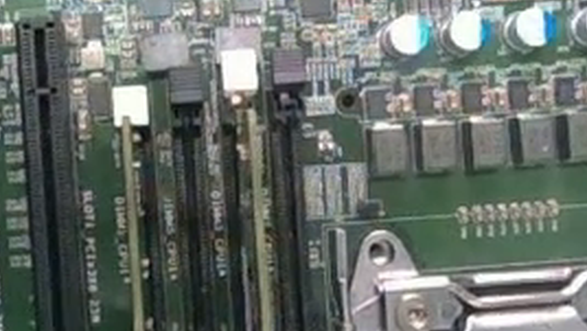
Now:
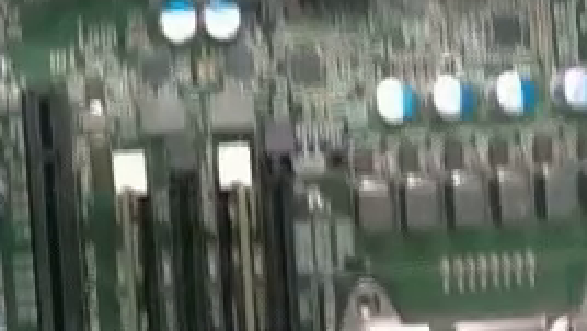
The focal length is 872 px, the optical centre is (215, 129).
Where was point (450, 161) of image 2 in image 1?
[467, 101]
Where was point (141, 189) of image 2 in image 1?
[143, 125]
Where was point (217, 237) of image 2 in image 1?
[222, 181]
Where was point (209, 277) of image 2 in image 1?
[213, 222]
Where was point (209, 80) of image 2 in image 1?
[213, 15]
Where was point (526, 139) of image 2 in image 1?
[548, 78]
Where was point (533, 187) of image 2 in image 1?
[555, 129]
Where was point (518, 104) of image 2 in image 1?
[539, 41]
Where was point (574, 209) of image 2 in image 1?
out of view
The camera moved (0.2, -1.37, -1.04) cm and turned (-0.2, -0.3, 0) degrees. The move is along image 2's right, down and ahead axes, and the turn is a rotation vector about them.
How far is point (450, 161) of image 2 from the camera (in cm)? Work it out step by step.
In image 1: (467, 101)
Lens distortion: small
Corrected for the turn = (467, 101) rotated by (0.2, 0.3, 0) degrees = (472, 98)
Shift in y = 98 − 161 = -63 px
Pixels from centre = 98 − 129 = -31 px
Depth = (focal length × move down − pixels from centre × move ahead) / shift = (872 × (-1.37) − (-31) × (-1.04)) / (-63) = (-1194.64 − 32.24) / (-63) = -1226.88 / (-63) = 19.5 cm
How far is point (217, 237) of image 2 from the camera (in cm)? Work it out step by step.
In image 1: (222, 181)
Lens distortion: small
Corrected for the turn = (222, 181) rotated by (0.2, 0.3, 0) degrees = (227, 178)
Shift in y = 178 − 237 = -59 px
Pixels from centre = 178 − 129 = 49 px
Depth = (focal length × move down − pixels from centre × move ahead) / shift = (872 × (-1.37) − 49 × (-1.04)) / (-59) = (-1194.64 − (-50.96)) / (-59) = -1143.68 / (-59) = 19.4 cm
